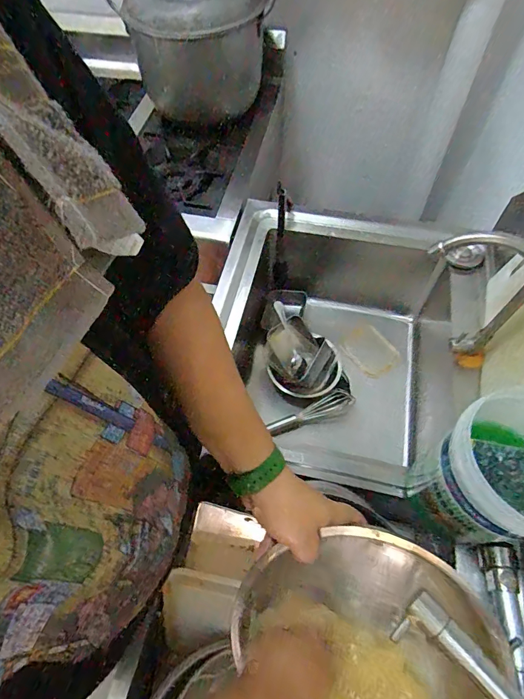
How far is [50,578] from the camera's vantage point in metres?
0.222

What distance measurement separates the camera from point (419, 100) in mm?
1241

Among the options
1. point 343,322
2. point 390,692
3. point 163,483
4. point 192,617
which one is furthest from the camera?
point 343,322

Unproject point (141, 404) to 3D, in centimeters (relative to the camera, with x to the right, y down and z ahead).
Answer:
(-8.9, 4.1, 29.2)

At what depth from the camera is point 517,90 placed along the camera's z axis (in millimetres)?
1044

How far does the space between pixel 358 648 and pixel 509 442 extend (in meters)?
0.319

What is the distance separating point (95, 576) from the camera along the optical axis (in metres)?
0.258

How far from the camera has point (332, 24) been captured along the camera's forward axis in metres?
1.120

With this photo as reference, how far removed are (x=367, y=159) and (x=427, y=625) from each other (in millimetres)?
1441

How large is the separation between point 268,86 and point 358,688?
4.623 ft

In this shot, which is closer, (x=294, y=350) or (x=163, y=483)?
(x=163, y=483)

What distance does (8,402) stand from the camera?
178 millimetres

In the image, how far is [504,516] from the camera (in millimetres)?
417

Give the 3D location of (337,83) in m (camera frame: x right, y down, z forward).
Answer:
(0.229, -0.811, 1.258)

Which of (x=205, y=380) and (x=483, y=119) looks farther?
(x=483, y=119)

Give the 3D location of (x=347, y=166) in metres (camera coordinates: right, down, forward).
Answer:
(0.311, -0.667, 1.498)

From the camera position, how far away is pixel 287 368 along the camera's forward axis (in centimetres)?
92.3

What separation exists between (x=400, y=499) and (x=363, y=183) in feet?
4.122

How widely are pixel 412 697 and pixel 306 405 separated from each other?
561mm

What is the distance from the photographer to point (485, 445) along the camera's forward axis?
51.5 cm

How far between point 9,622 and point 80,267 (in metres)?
0.198

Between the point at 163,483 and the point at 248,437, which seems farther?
the point at 248,437

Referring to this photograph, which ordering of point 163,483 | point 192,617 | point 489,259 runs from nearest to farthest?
point 163,483, point 192,617, point 489,259
